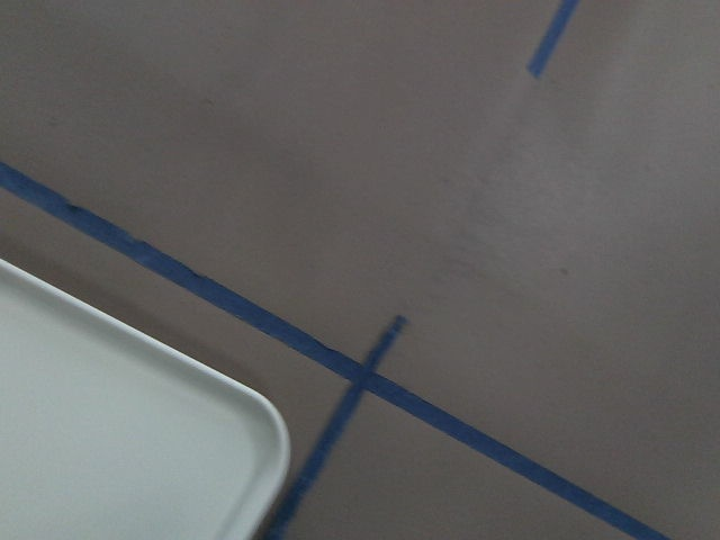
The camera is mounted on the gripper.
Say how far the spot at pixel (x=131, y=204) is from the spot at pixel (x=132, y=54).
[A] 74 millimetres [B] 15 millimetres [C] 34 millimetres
[A]
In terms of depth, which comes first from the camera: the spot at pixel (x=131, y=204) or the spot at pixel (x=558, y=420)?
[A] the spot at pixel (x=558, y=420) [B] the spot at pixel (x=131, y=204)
[B]
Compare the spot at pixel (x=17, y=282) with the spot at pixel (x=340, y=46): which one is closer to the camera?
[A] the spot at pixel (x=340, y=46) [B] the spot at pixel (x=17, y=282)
[B]
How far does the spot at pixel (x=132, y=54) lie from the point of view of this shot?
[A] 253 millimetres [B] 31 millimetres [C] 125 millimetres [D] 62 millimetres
[A]
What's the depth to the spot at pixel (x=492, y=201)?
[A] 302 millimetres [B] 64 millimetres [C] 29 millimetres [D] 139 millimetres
[A]
